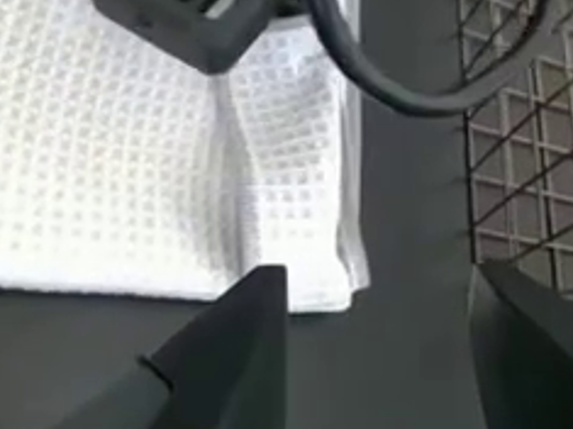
the depth at the spot at <501, 157>? Roughly is fine. -> About 414mm
Please report the distance between the lens and the spot at <308, 322>. Roughly is fine. -> About 338mm
How far is the spot at <96, 142> from me, looking through this camera? Roughly is fine. -> About 310mm
Distance of the spot at <47, 232> from camera < 530mm? Reply YES or NO. -> YES
Quick one: depth of the spot at <32, 154>? Roughly is fine. -> About 296mm
